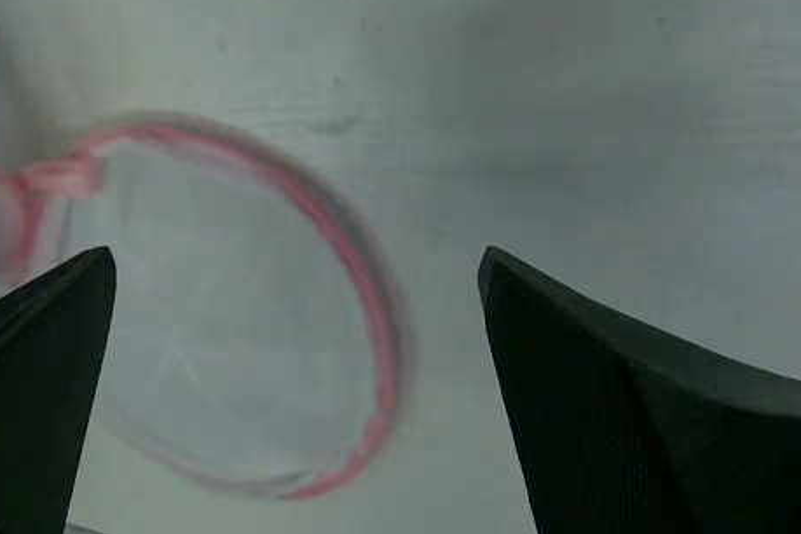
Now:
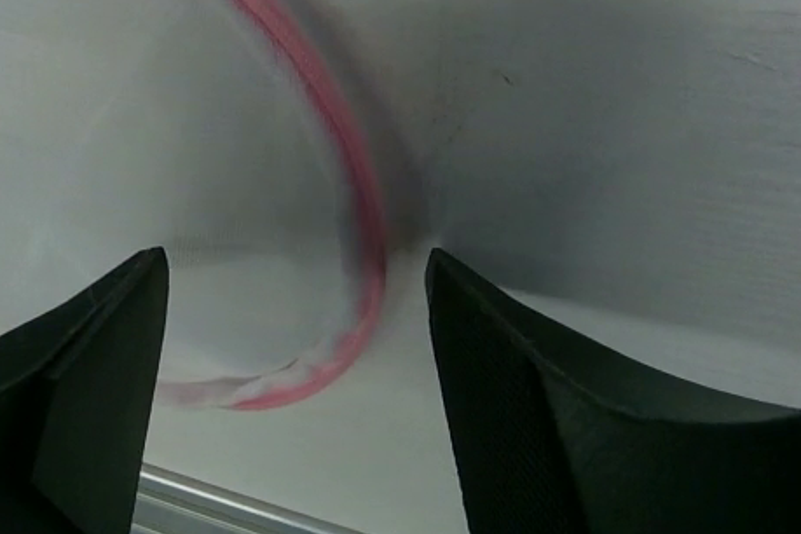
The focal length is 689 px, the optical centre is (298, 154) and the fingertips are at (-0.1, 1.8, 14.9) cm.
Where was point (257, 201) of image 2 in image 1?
[310, 328]
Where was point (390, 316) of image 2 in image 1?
[401, 407]
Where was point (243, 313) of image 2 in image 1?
[301, 414]
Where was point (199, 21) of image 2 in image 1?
[275, 217]
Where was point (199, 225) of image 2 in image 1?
[273, 346]
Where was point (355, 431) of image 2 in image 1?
[383, 513]
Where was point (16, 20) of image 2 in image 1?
[166, 220]
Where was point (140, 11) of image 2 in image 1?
[241, 212]
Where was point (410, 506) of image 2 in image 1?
out of view
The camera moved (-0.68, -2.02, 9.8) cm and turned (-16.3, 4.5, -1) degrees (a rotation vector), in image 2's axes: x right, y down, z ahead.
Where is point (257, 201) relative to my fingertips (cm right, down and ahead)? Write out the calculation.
Match in image 1: (310, 328)
Lens distortion: small
Corrected for the turn = (310, 328) rotated by (16.3, -4.5, 1) degrees = (255, 128)
Shift in y = 128 - 201 = -73 px
Pixels from centre = 128 - 154 = -26 px
Depth = (focal length * move down - pixels from centre * move ahead) / shift = (689 * (-2.02) - (-26) * 9.8) / (-73) = (-1391.78 - (-254.8)) / (-73) = -1136.98 / (-73) = 15.6 cm
Right of the camera = (x - centre x) * depth / focal length = (257 - 298) * 15.6 / 689 = -0.9 cm
Down from the camera = (y - centre y) * depth / focal length = (201 - 154) * 15.6 / 689 = 1.1 cm
From the fingertips = (right, down, depth) - fingertips = (-0.9, 1.1, 15.6) - (-0.1, 1.8, 14.9) = (-0.8, -0.7, 0.7) cm
If I closed now, would that point be between the fingertips? maybe
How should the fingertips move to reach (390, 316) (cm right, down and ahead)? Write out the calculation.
Match in image 1: (401, 407)
Lens distortion: small
Corrected for the turn = (401, 407) rotated by (16.3, -4.5, 1) degrees = (339, 200)
Shift in y = 200 - 316 = -116 px
Pixels from centre = 200 - 154 = 46 px
Depth = (focal length * move down - pixels from centre * move ahead) / shift = (689 * (-2.02) - 46 * 9.8) / (-116) = (-1391.78 - 450.8) / (-116) = -1842.58 / (-116) = 15.9 cm
Right of the camera = (x - centre x) * depth / focal length = (390 - 298) * 15.9 / 689 = 2.1 cm
Down from the camera = (y - centre y) * depth / focal length = (316 - 154) * 15.9 / 689 = 3.7 cm
From the fingertips = (right, down, depth) - fingertips = (2.1, 3.7, 15.9) - (-0.1, 1.8, 14.9) = (2.2, 1.9, 1.0) cm
If I closed now, would that point be between the fingertips? no
